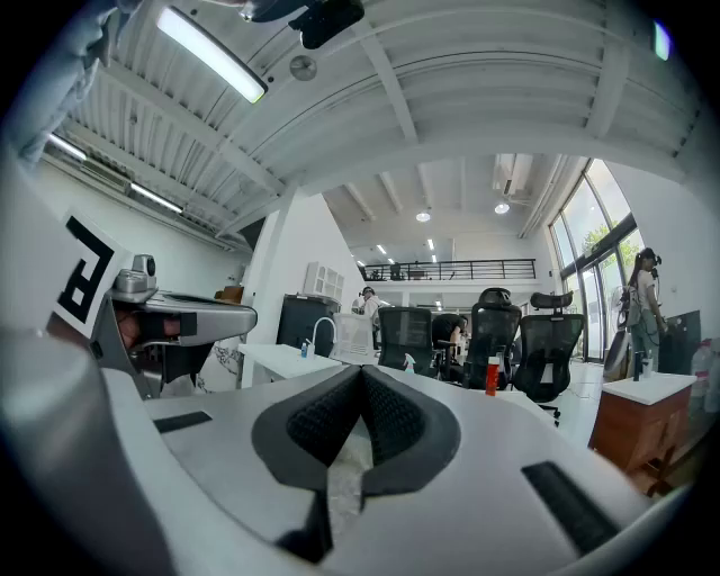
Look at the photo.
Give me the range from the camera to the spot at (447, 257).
I'd say 633.1 centimeters.
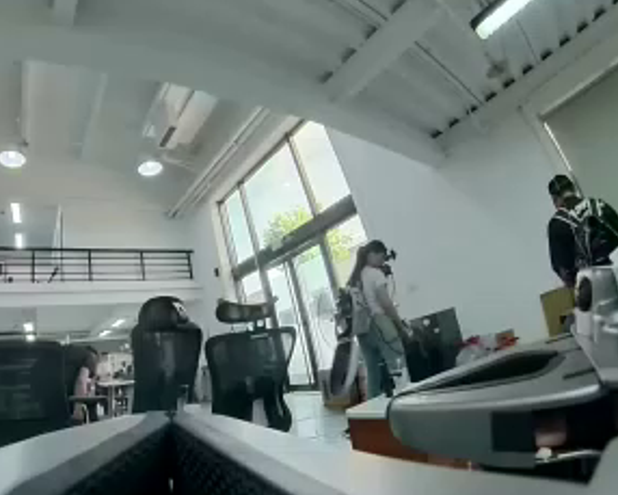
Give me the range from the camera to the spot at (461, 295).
I'd say 366.5 centimeters.
